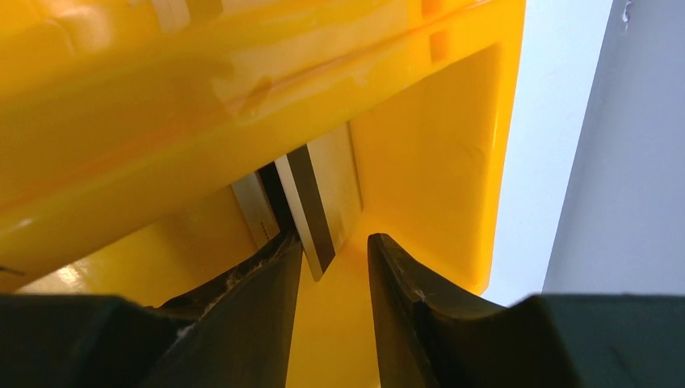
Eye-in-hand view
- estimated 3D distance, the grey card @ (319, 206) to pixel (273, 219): 20 mm
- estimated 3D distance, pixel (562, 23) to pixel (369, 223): 231 mm
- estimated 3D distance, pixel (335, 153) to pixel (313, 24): 95 mm
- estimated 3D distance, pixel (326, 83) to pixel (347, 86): 5 mm
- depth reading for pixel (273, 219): 146 mm
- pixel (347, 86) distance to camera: 69 mm
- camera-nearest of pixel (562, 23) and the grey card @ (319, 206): the grey card @ (319, 206)
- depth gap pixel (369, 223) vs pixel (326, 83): 115 mm
